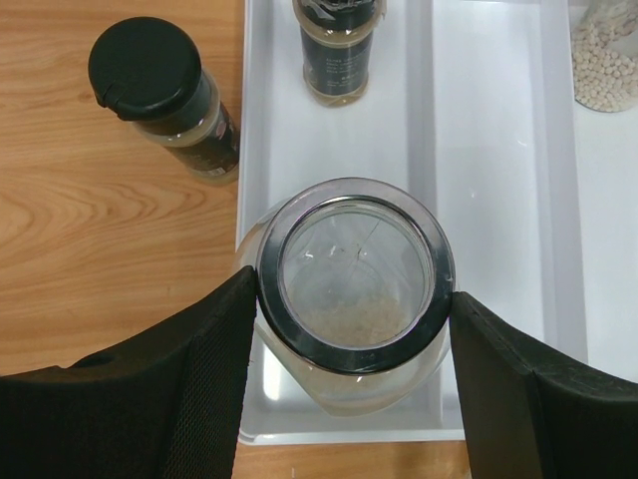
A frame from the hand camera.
> So how far is the white tray at column 495, row 200 from pixel column 60, row 323?
Options: 428 mm | 267 mm | 686 mm
267 mm
> So which is further, pixel column 323, row 254 or pixel column 523, row 93?
Options: pixel column 323, row 254 | pixel column 523, row 93
pixel column 523, row 93
> Checking: how far is the white tray at column 495, row 200 from my camera right now?
Options: 433 mm | 257 mm
257 mm
> in the picture how much farther away pixel column 152, row 279 is than pixel column 351, row 399
Options: 169 mm | 109 mm
109 mm
> Is the distance from the camera to pixel column 288, row 335 greater than the distance to pixel column 60, row 323?
Options: Yes | No
No
> What's the z-distance of pixel column 414, row 379 from the camera?
Options: 150 mm | 34 mm | 72 mm
150 mm
> What is the direct line distance between pixel column 288, row 335 and pixel column 414, row 379?
Options: 49 mm | 87 mm
49 mm
